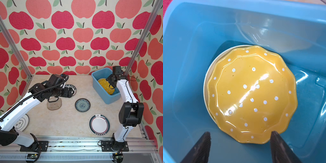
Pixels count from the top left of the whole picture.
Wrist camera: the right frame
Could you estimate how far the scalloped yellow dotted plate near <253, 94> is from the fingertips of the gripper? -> ~151 mm
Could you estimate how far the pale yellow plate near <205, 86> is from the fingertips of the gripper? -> ~176 mm
